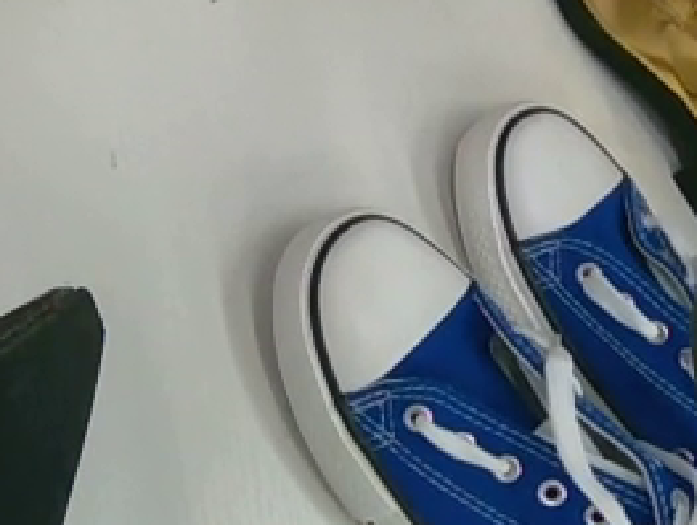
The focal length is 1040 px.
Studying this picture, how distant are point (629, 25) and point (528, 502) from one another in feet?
0.809

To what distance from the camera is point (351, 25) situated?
0.443 metres

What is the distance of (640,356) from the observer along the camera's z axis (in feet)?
1.270

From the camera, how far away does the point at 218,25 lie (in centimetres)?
41.4

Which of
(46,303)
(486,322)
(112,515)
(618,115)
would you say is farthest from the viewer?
(618,115)

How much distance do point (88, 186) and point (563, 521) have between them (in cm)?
19.9

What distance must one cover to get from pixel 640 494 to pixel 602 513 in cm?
1.8

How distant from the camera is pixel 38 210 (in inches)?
14.14

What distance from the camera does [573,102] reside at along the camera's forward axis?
0.485 metres

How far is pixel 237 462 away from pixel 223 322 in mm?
49

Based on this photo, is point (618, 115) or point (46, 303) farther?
point (618, 115)

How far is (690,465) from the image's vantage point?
36.7 centimetres

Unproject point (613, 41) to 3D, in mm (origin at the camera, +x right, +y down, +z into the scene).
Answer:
(128, -107, 490)

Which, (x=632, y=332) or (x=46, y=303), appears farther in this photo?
(x=632, y=332)

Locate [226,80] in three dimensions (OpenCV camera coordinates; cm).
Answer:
(-4.8, -7.2, 40.7)

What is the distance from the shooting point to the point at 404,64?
44.9cm

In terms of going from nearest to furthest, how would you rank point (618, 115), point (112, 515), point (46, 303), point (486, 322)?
point (46, 303) < point (112, 515) < point (486, 322) < point (618, 115)

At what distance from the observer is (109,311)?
0.359 metres

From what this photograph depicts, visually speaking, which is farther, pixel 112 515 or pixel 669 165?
pixel 669 165

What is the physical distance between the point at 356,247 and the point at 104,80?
11.5cm

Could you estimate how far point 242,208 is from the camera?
39.3 cm

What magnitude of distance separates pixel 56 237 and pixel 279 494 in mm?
117

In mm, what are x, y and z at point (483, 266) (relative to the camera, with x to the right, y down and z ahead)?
(53, 1, 408)
